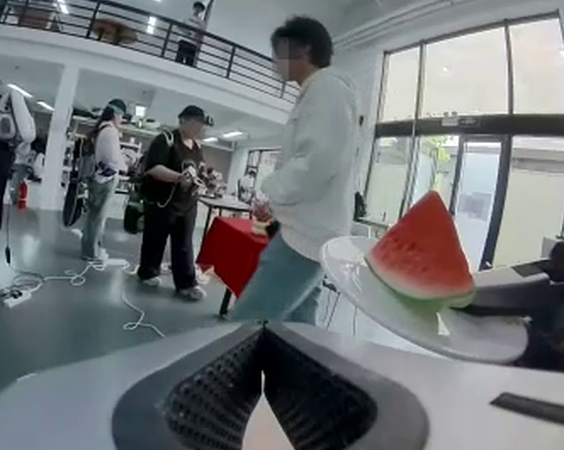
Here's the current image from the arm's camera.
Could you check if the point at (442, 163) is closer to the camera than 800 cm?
Yes

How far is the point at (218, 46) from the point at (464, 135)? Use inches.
Roughly 179.1 in

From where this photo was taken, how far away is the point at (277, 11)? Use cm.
Roughly 421.5 cm

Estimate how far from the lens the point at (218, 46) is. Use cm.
Roughly 396.1 cm

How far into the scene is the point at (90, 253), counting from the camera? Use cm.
Roughly 212.8 cm

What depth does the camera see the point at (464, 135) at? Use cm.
Roughly 351.7 cm

